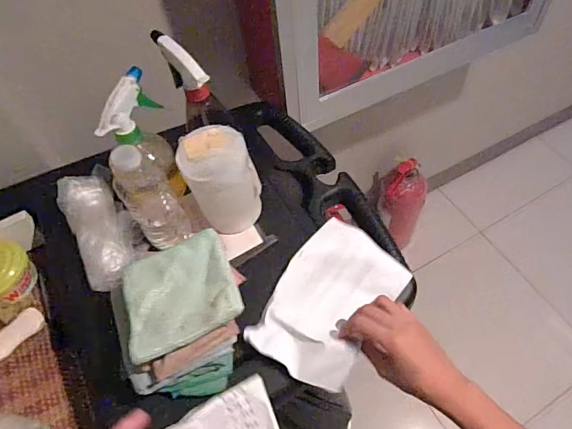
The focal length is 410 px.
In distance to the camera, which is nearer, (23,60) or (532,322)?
(23,60)

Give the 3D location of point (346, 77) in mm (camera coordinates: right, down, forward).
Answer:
(129, -292, 866)

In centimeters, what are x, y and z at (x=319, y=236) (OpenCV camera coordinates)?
(4.6, 3.1, 56.0)

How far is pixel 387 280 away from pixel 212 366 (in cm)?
24.8

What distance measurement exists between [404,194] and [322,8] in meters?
0.84

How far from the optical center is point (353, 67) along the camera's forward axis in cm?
87.4

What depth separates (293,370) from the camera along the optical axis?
0.50 metres

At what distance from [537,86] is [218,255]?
1.87m

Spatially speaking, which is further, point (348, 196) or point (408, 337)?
point (348, 196)

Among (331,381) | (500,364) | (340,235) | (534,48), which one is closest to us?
(331,381)

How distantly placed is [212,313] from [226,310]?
0.65 inches

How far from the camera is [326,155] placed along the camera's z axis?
690 millimetres

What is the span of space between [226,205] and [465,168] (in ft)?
5.96

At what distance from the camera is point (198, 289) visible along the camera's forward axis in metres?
0.46

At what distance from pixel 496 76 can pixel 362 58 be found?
1264 mm

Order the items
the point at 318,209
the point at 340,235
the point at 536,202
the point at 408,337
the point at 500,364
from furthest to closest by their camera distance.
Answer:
the point at 536,202
the point at 500,364
the point at 318,209
the point at 340,235
the point at 408,337

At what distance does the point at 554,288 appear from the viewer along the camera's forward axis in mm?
2090

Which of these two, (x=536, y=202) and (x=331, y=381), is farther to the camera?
(x=536, y=202)

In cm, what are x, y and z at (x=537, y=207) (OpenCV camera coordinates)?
(130.9, -3.4, 204.9)

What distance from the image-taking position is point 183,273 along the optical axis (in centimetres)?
46.4

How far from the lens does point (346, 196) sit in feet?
2.08

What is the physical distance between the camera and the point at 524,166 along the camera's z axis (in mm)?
2005

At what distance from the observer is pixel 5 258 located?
0.65m
